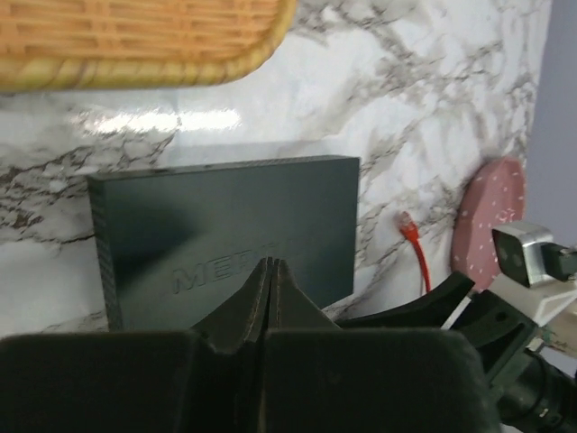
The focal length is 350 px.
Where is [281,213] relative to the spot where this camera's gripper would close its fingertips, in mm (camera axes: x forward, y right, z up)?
(47, 1, 23)

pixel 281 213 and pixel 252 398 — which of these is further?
pixel 281 213

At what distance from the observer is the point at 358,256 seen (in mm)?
298

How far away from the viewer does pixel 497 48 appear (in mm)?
407

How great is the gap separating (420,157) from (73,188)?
290 mm

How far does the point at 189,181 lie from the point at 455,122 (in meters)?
0.321

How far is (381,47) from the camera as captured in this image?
0.267 meters

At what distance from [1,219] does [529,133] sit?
0.658 m

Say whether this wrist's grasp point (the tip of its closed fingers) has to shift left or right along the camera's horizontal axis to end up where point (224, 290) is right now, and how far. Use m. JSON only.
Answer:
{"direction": "left", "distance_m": 0.028}

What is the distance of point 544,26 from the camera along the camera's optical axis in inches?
19.71

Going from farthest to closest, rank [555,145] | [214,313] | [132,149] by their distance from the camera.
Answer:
1. [555,145]
2. [132,149]
3. [214,313]

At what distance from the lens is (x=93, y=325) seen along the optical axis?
164mm

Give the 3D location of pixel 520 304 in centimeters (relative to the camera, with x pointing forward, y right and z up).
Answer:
(24.4, 16.0, -5.8)

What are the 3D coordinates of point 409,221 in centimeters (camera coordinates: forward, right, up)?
(33.5, 11.3, -0.1)

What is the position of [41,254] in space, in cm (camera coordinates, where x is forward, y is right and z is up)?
(14.5, -10.4, -1.4)

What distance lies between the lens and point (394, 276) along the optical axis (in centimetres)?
34.5

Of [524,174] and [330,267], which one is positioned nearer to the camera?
[330,267]

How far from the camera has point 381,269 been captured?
0.327 meters

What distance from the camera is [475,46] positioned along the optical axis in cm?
37.0

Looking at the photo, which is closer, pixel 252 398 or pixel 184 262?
pixel 252 398

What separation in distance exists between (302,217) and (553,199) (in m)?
0.565

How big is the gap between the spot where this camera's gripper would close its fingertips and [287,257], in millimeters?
56

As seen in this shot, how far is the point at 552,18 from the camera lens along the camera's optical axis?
0.541 meters

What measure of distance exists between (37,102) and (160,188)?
0.055m

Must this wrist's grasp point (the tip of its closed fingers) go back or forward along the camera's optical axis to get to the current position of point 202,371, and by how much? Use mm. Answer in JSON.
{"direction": "back", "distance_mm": 107}

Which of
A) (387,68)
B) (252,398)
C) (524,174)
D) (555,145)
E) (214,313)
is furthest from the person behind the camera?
(555,145)

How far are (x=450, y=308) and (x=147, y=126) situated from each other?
0.257m
